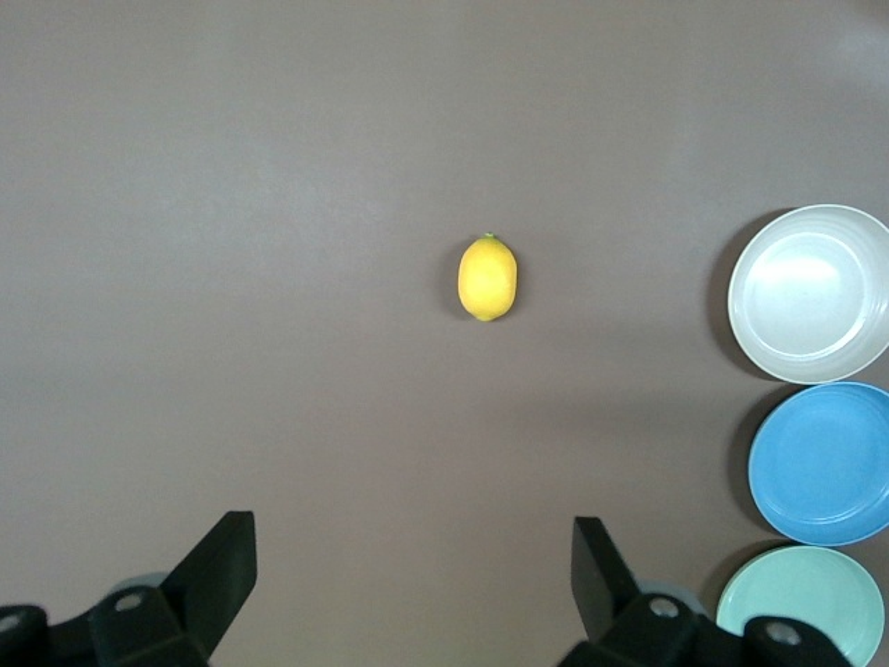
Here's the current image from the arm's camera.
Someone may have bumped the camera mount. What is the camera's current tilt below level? 83°
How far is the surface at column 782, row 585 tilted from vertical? 89°
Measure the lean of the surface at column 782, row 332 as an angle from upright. 88°
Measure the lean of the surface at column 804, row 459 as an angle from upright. 89°
